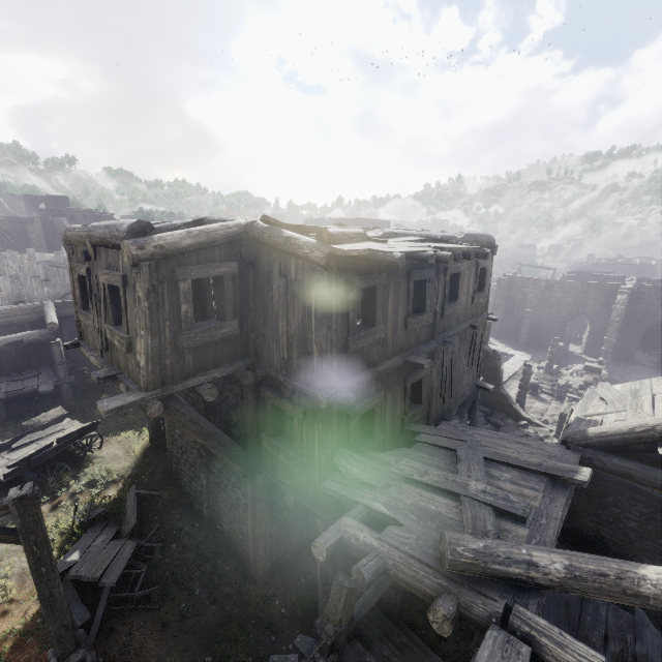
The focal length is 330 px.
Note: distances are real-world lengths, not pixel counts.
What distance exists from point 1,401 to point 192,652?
1354cm

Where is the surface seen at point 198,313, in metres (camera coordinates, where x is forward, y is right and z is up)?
(8.74, -3.51, 0.45)

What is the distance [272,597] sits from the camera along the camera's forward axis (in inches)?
335

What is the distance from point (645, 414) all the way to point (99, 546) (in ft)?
45.1

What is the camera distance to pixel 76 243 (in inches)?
307

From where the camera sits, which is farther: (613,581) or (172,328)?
(172,328)

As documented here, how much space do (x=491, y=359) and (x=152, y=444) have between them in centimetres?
1741

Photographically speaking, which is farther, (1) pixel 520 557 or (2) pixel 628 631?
(2) pixel 628 631

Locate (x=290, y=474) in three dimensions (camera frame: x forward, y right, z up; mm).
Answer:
(7566, -934, -3275)

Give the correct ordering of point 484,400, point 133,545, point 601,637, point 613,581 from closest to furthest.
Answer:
point 613,581, point 601,637, point 133,545, point 484,400

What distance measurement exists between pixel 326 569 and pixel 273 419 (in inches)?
135

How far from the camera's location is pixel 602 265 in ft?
181

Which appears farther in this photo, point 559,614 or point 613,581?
point 559,614

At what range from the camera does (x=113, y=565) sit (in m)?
8.34

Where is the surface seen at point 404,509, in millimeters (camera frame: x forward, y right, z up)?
(5453, 1218, -2940)

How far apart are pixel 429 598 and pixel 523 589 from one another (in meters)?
1.12

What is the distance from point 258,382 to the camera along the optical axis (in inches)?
291

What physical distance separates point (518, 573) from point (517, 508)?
1.40 meters

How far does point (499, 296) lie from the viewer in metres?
35.8

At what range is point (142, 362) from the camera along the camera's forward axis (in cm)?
595

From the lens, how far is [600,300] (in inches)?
1191

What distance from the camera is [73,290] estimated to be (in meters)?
8.64

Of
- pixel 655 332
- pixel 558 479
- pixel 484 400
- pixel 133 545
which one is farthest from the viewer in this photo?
pixel 655 332
